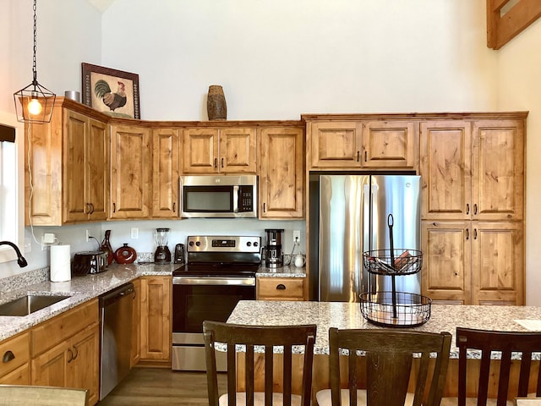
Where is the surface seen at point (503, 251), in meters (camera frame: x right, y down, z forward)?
(1.96, 0.41, 3.43)

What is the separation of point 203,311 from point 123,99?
224cm

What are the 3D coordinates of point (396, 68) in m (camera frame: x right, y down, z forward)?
(1.27, -1.35, 4.08)

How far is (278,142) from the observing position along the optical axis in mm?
3803

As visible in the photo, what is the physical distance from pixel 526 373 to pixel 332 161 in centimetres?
234

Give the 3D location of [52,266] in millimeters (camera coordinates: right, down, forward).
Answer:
(-1672, 484, 3125)

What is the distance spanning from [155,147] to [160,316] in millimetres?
1567

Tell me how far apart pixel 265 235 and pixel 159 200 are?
1.10 meters

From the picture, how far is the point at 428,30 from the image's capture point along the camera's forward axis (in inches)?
160

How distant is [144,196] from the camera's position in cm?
386

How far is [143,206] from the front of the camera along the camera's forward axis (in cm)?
385

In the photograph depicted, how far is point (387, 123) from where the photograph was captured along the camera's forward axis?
3506 mm

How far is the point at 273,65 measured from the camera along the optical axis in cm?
418

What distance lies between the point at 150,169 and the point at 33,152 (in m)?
1.10

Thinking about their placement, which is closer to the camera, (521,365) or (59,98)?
(521,365)

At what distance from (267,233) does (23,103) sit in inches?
91.2

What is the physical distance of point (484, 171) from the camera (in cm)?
346

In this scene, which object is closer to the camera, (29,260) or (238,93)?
(29,260)

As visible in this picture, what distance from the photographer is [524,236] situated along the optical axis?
11.2 ft

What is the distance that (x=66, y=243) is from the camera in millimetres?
3488

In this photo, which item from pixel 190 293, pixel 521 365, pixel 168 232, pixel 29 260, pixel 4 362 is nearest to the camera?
pixel 521 365

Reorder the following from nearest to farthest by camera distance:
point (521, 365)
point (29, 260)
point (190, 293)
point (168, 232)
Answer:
point (521, 365)
point (29, 260)
point (190, 293)
point (168, 232)

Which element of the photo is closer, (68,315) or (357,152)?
(68,315)
